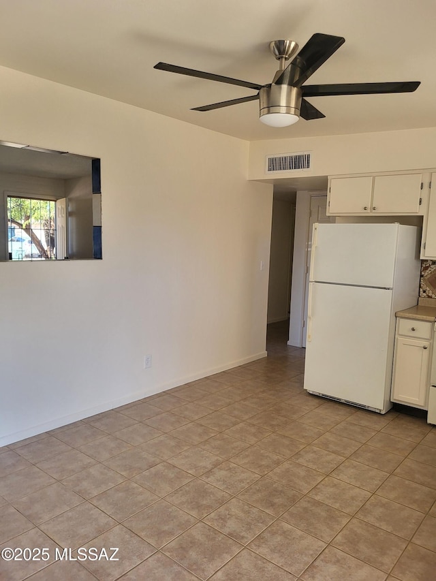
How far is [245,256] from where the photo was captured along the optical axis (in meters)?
4.79

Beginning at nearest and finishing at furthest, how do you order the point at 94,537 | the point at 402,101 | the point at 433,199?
1. the point at 94,537
2. the point at 402,101
3. the point at 433,199

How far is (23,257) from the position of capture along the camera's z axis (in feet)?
9.46

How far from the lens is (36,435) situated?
3.03 m

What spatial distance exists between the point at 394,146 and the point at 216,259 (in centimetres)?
195

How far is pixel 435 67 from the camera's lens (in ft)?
7.80

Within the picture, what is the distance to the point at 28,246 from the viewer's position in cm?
290

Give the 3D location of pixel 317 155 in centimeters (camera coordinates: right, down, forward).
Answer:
(97, -131, 414)

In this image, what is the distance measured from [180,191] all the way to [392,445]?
8.91ft

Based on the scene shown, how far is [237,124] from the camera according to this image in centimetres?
385

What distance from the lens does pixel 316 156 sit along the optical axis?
13.6 ft

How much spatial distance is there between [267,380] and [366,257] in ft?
5.43

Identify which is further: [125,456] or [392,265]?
[392,265]

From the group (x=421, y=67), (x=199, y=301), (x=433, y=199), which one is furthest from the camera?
(x=199, y=301)

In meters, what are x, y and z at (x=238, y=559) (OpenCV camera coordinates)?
(0.09, 1.21, 1.92)

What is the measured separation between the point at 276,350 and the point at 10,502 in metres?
3.86

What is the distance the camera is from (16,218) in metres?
2.82

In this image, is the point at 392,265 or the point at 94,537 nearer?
the point at 94,537

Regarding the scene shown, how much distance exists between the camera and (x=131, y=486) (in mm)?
2453

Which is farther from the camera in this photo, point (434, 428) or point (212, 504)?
point (434, 428)

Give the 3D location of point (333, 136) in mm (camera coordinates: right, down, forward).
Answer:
(1094, -1459, 4039)

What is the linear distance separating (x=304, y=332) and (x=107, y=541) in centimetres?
423

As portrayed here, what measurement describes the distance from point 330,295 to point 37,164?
2.57 metres
